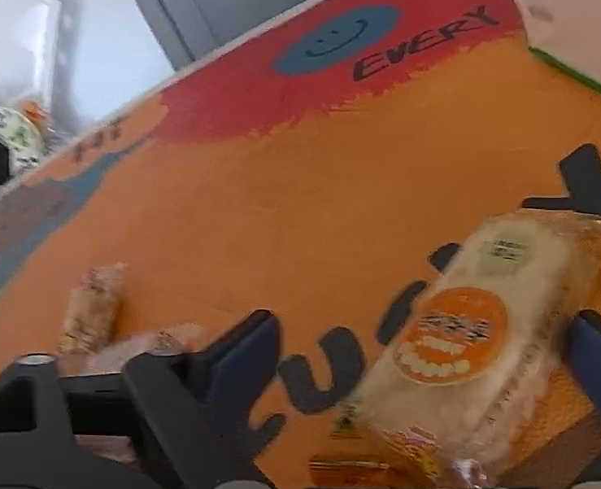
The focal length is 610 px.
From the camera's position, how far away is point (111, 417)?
0.296 feet

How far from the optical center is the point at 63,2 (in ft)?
5.469

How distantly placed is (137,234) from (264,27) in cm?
26.2

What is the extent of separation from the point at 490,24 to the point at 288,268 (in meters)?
0.190

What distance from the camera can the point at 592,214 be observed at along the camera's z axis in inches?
7.19

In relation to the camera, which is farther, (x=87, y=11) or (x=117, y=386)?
(x=87, y=11)

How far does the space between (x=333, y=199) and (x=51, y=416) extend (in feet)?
0.635

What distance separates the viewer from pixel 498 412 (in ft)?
0.433

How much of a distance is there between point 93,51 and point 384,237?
5.876 ft

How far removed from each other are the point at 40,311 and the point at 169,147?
0.464 ft

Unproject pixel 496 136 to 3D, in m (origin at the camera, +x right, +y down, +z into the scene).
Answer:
(0.081, -0.045, 0.240)

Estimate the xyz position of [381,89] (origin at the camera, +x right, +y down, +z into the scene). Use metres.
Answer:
(0.042, -0.083, 0.318)

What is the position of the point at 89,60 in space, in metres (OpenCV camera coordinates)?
(-0.685, -0.552, 1.783)

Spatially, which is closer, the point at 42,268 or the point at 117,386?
the point at 117,386

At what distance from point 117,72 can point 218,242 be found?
1725 mm

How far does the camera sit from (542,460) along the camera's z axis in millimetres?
136

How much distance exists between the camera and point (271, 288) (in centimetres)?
23.8

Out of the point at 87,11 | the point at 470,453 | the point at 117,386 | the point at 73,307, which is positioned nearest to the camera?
the point at 117,386

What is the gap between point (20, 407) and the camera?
89 mm

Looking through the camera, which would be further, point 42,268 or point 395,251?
point 42,268

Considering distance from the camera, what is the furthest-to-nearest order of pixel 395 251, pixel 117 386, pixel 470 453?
pixel 395 251 > pixel 470 453 > pixel 117 386

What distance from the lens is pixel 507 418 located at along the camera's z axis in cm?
13.2

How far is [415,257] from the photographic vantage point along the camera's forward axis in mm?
212
